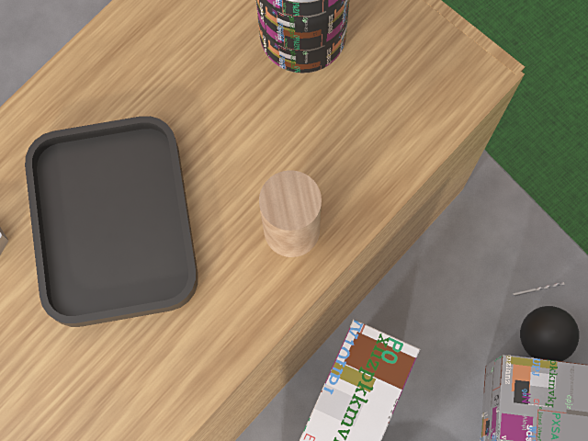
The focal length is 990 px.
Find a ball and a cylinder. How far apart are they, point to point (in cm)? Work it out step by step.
Ball: at (549, 333), depth ≈ 94.4 cm
Cylinder: at (290, 212), depth ≈ 63.8 cm
Difference across the image ≈ 27.2 cm
Depth difference = 94.4 - 63.8 = 30.6 cm
Total distance = sqrt(difference across the image^2 + depth difference^2) = sqrt(27.2^2 + 30.6^2) = 40.9 cm
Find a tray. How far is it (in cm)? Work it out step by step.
Pixel: (110, 221)
Opposite edges: (93, 124), (124, 318)
Span in the image = sqrt((124 - 93)^2 + (318 - 124)^2) = 196 px
Actual span ≈ 14.6 cm
Distance from the camera = focal length * actual span / span in the image = 990 * 14.6 / 196 = 73.7 cm
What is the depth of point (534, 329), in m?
0.952
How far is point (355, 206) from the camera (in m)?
0.720
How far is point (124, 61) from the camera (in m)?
0.752
